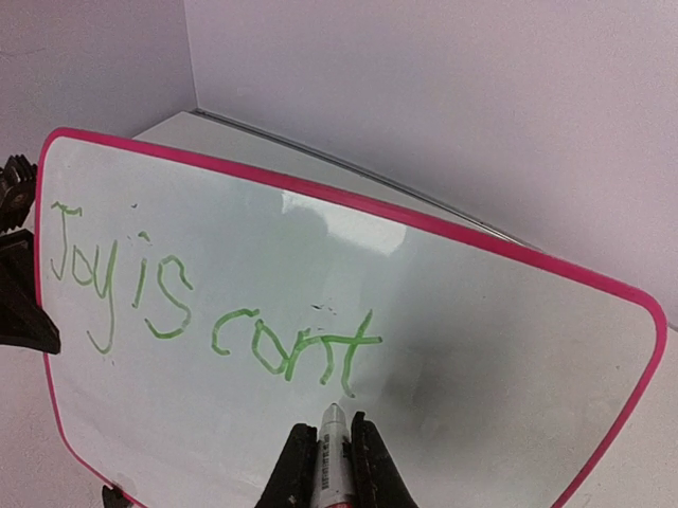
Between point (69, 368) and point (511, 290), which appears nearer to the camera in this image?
point (511, 290)

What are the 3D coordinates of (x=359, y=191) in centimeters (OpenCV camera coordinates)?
(4.4, -10.0, 54.5)

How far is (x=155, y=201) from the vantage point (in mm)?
161

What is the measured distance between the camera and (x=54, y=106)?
508 millimetres

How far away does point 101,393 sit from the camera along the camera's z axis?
0.660 ft

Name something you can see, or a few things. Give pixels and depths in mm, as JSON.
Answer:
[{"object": "whiteboard", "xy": [487, 350], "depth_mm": 133}, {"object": "white marker", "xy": [331, 456], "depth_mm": 78}]

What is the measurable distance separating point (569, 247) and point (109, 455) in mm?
609

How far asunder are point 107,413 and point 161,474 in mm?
56

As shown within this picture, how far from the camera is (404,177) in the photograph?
59.0 centimetres

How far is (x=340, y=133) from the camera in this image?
2.009 feet

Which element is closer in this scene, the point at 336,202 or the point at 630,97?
the point at 336,202

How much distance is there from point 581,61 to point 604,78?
0.035 m

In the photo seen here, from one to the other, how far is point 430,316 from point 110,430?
0.230 m

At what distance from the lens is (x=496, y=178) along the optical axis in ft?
1.596

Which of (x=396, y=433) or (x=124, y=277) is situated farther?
(x=124, y=277)

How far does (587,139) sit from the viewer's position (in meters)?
0.370

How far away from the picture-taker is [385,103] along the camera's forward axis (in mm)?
524

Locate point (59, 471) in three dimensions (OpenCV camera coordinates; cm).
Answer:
(-26.6, 21.1, 24.9)
